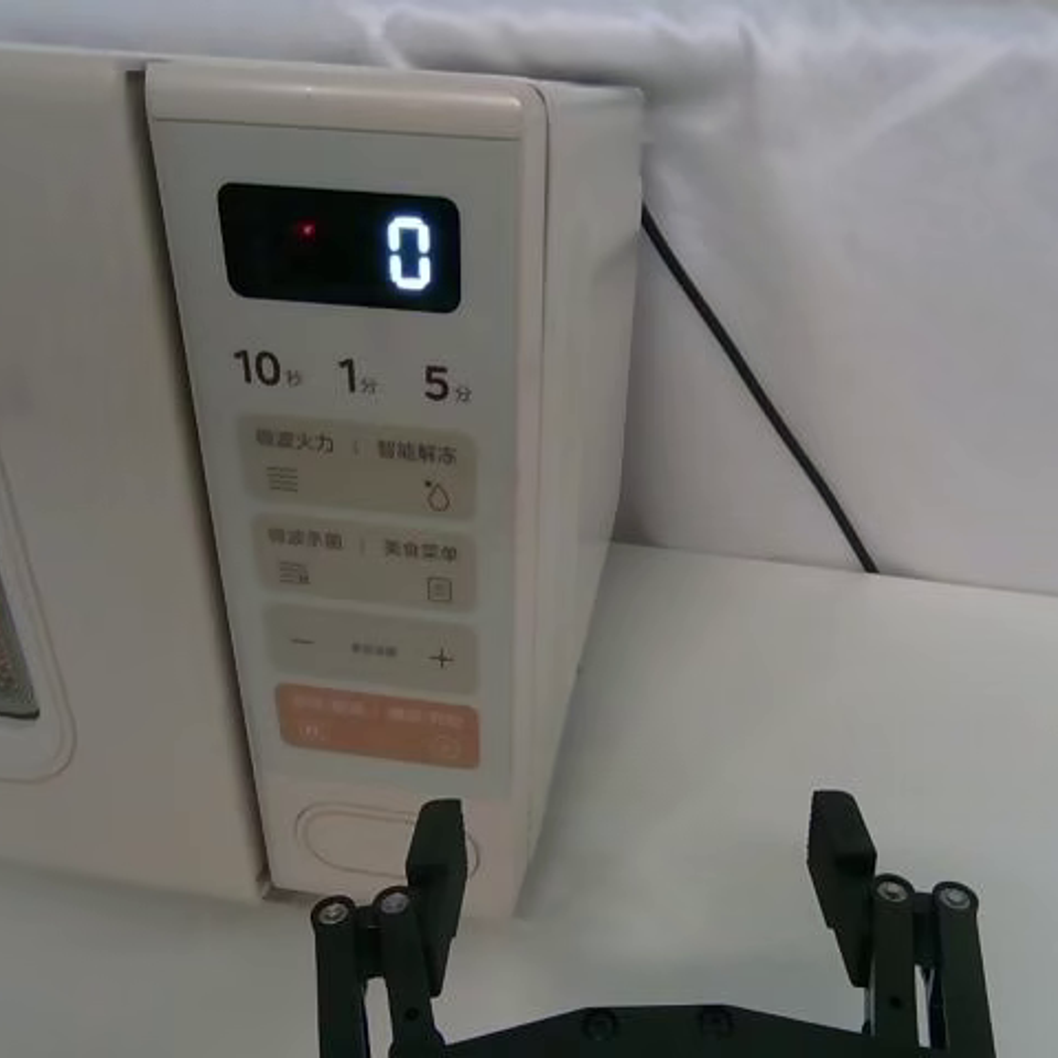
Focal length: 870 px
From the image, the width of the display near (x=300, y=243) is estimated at 2.3cm.
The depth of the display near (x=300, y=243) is 18.5cm.
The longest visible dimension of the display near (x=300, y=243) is 5.2cm.
